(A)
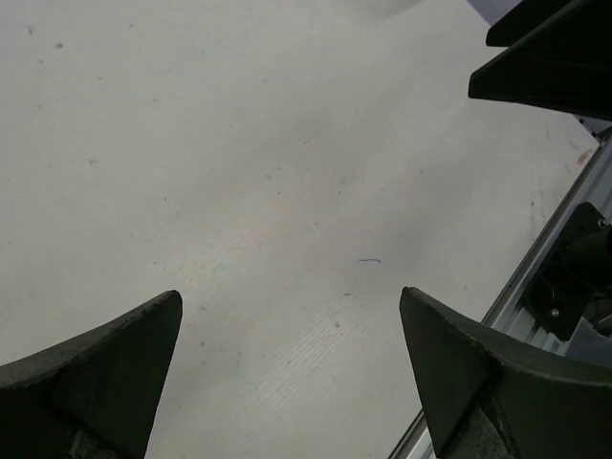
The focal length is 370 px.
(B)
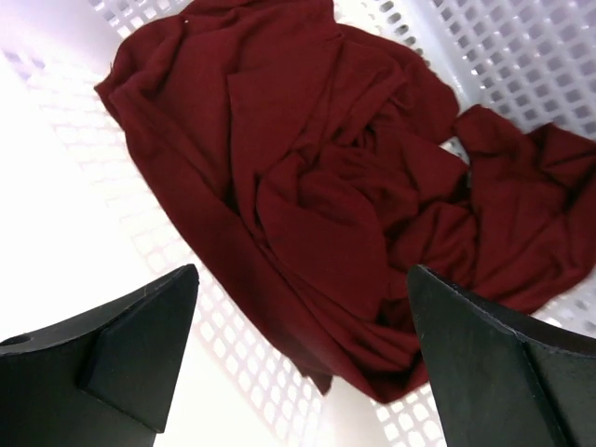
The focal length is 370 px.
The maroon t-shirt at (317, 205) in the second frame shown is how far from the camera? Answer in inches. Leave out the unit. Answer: 8.2
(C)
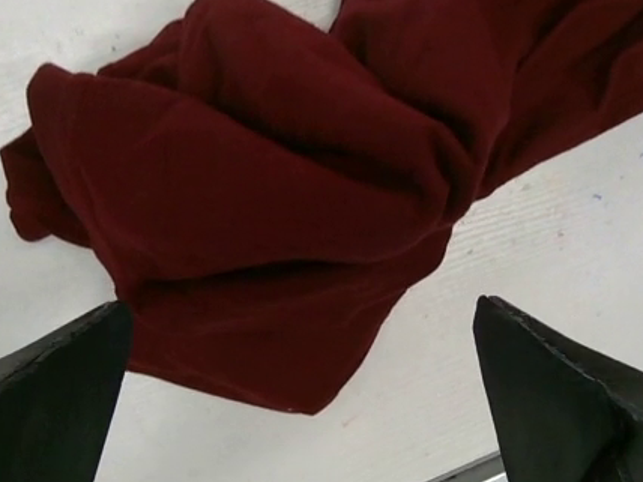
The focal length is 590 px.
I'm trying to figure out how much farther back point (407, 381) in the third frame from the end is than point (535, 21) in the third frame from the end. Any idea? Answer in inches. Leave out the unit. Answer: 3.9
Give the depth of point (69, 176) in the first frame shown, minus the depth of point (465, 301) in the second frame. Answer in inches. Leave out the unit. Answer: 8.6
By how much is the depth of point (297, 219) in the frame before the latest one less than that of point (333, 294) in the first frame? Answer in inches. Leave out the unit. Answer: 6.2
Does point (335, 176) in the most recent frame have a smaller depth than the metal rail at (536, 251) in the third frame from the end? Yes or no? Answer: Yes
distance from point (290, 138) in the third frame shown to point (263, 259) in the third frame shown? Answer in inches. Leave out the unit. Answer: 2.1
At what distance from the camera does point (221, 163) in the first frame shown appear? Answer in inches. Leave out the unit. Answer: 14.4
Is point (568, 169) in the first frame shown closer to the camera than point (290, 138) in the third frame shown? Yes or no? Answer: No
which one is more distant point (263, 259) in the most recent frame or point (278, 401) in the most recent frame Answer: point (278, 401) in the most recent frame
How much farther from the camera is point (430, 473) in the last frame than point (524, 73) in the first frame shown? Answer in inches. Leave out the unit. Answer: 6.1
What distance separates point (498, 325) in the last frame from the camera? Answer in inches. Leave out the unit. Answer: 5.2
